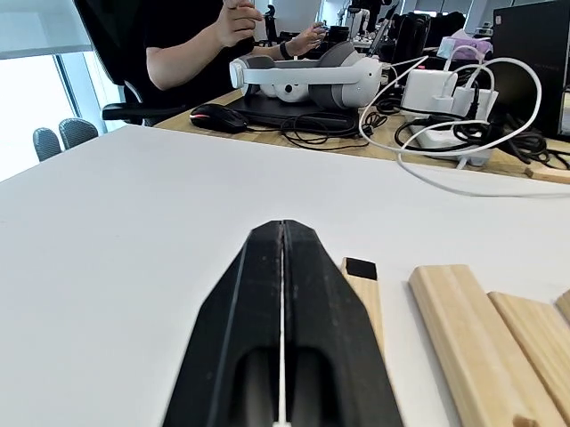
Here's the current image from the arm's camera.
1. Taking depth into account, what's the distance between pixel (284, 125) and pixel (77, 268)? Answer in a sentence.
Measured point to point, pixel (284, 125) and pixel (77, 268) are 40.4 cm apart.
2. I'd like the distance from the camera to pixel (207, 152). Answer in a sentence.
Pixel (207, 152) lies at roughly 41.3 cm from the camera.
3. Where along the depth axis is pixel (181, 123), counting from the camera? Answer in a sentence.
The camera sees pixel (181, 123) at a depth of 54.2 cm.
4. please estimate depth for pixel (233, 133)
Answer in a sentence.
The distance from the camera to pixel (233, 133) is 49.6 cm.
5. What's the distance between pixel (234, 269) and pixel (32, 256)? Answer in a sentence.
The actual distance between pixel (234, 269) and pixel (32, 256) is close to 24.6 cm.
6. depth of pixel (234, 269)
Answer in a sentence.
Pixel (234, 269) lies at roughly 6.8 cm from the camera.
7. is the camera less than 90 cm away from pixel (284, 125)
Yes.
